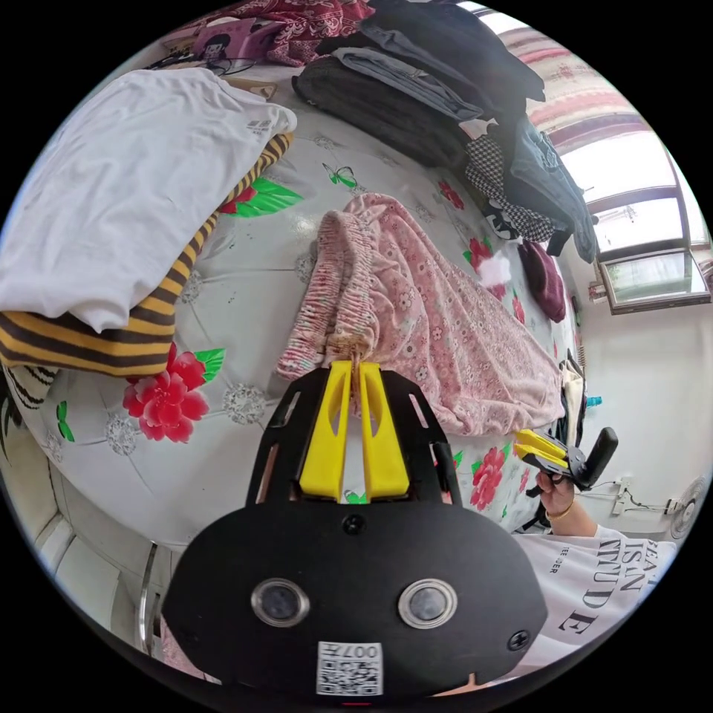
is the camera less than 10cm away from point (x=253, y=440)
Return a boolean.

False

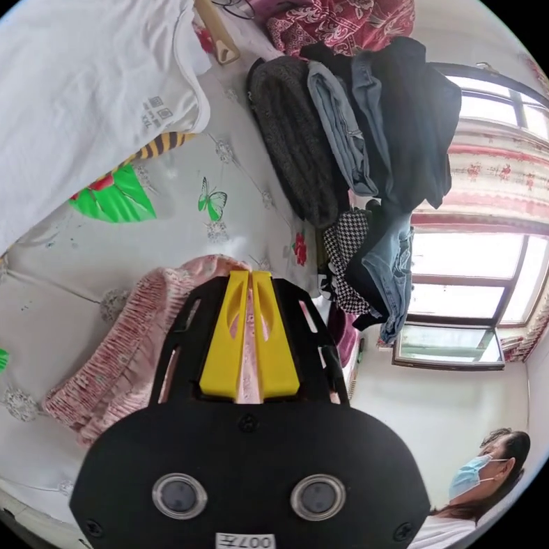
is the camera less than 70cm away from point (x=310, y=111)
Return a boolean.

True

